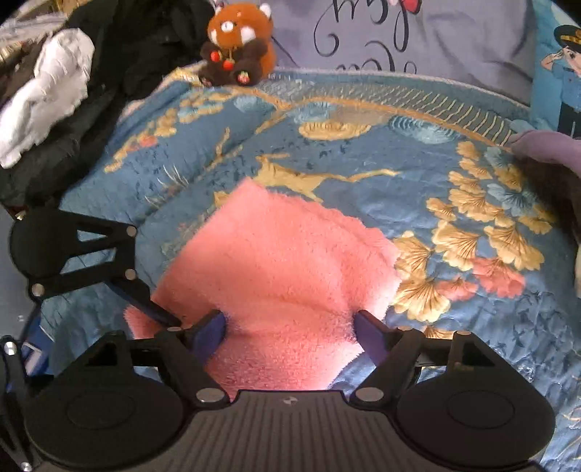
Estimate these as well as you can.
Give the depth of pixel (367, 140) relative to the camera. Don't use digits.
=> Twenty-nine centimetres
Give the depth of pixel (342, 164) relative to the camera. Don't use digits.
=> Twenty-six centimetres
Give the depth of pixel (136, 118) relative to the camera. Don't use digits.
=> Fifty centimetres
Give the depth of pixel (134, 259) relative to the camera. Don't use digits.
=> Fifteen centimetres
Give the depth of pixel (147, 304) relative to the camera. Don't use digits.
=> Fifteen centimetres
